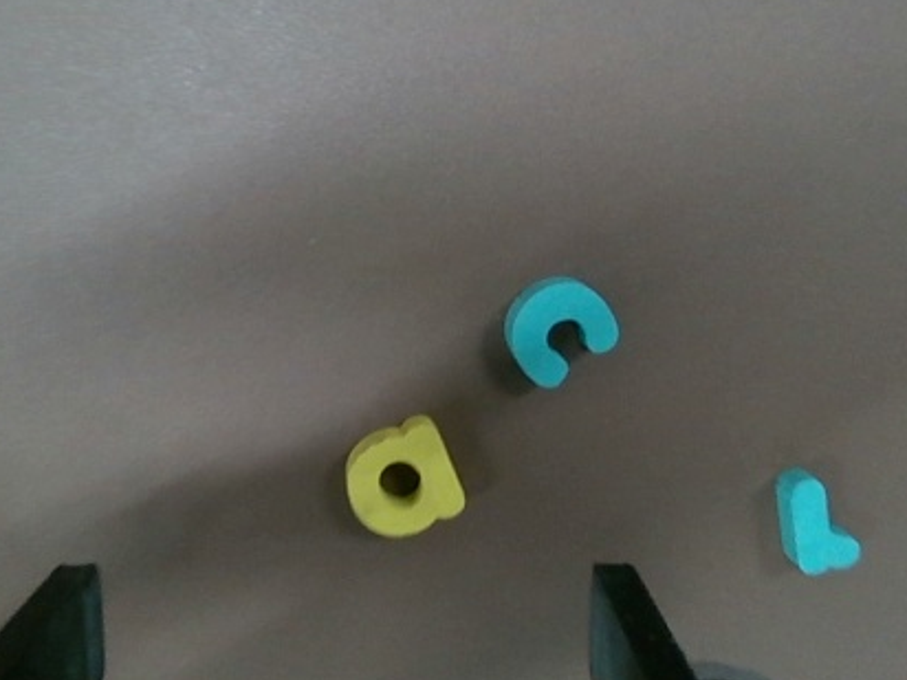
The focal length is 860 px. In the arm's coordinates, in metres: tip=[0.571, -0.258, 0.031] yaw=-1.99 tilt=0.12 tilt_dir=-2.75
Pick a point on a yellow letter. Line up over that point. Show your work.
Yellow letter: pixel (401, 478)
Going straight down, the gripper lands at: (343, 495)
Gap right in the image ≈ 0.015 m
Gap up in the image ≈ 0.004 m
Image right, in the arm's axes = (cos(yaw), sin(yaw)) = (cos(-1.99), sin(-1.99)) = (-0.407, -0.913)
Image up, in the arm's axes = (-sin(yaw), cos(yaw)) = (0.913, -0.407)
Move = gap right × image right + gap up × image up = 0.015 × (-0.407, -0.913) + 0.004 × (0.913, -0.407) = (-0.002, -0.015) m
Target = tip + move = (0.571, -0.258) + (-0.002, -0.015) = (0.569, -0.273) m
Length of the move = √((-0.002)² + (-0.015)²) = 0.015 m
Already lined up (within 0.02 m)? 0.015 < 0.02, so yes
